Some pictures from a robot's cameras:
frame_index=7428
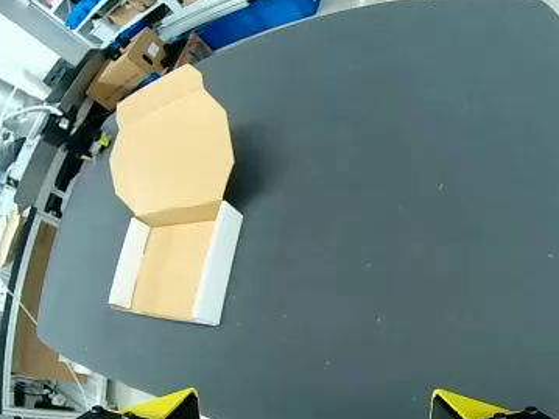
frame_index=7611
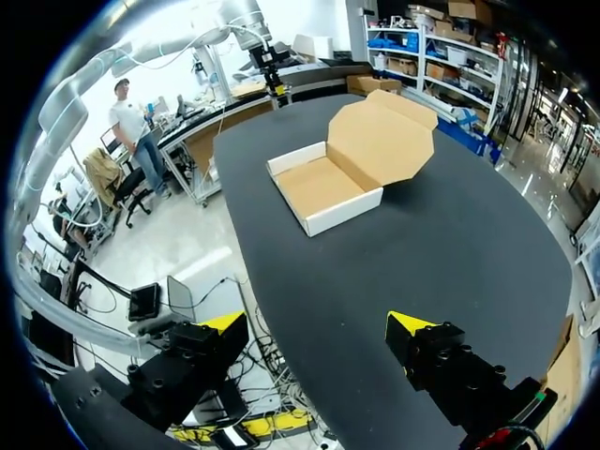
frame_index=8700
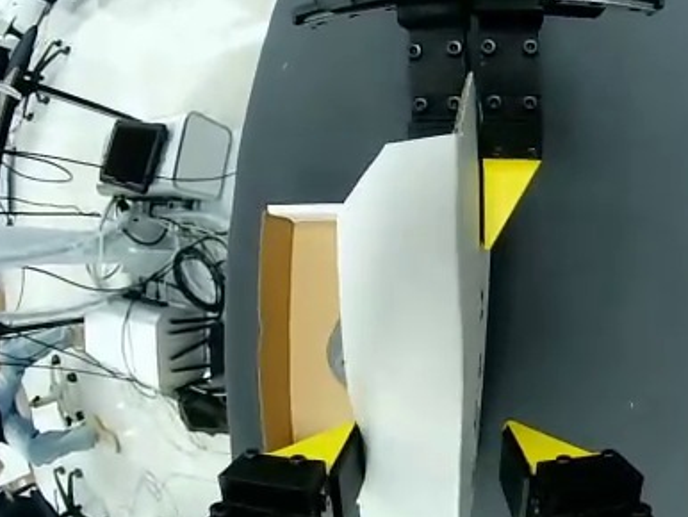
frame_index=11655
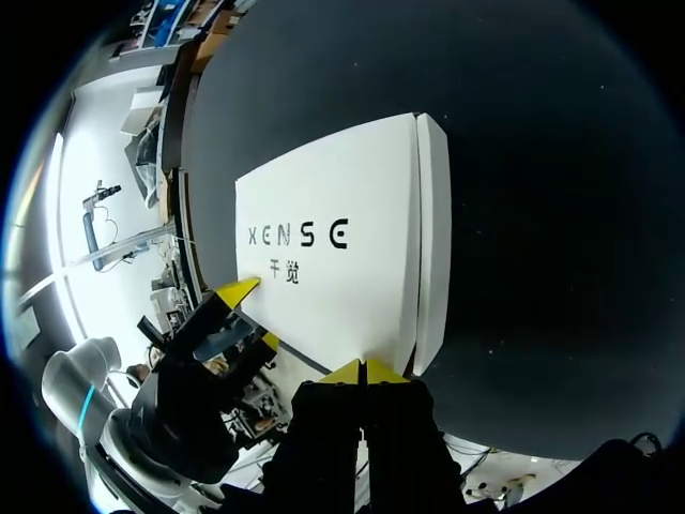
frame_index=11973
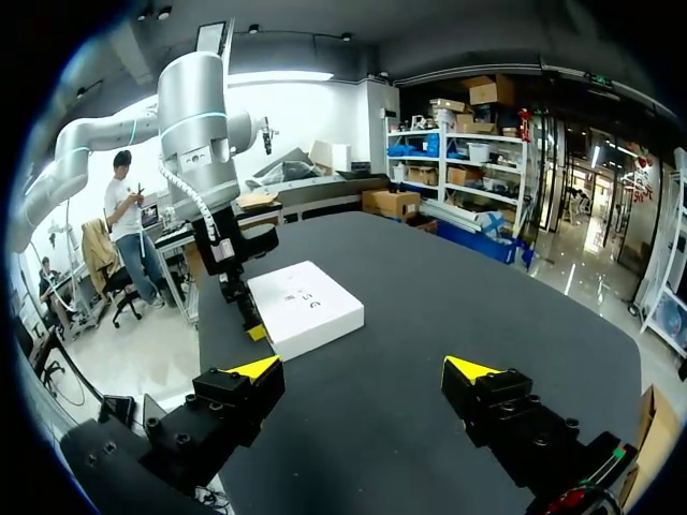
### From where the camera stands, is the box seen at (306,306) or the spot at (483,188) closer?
the box seen at (306,306)

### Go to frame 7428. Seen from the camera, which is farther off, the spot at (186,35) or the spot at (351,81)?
the spot at (186,35)

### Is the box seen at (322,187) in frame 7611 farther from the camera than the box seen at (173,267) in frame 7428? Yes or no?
no

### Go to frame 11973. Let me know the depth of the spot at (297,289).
38.2 cm

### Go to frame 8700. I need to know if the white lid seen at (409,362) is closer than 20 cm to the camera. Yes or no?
yes

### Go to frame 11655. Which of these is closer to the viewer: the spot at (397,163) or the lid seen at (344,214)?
the spot at (397,163)

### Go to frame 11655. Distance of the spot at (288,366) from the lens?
228.1 cm

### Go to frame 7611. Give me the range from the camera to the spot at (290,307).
25.9 cm

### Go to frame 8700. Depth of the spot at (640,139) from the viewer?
19.5 cm

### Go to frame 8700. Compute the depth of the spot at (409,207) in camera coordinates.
10.9 cm

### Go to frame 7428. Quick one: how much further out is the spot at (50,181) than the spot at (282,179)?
144.5 cm

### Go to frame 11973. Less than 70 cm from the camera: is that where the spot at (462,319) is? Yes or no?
yes

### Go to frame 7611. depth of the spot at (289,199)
33.7 cm

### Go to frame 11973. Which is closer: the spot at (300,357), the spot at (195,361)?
the spot at (300,357)

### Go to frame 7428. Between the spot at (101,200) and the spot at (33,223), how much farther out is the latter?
53.9 cm

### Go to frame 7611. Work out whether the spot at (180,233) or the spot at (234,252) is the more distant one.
the spot at (180,233)

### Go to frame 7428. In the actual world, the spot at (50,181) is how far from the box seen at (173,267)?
204.1 cm

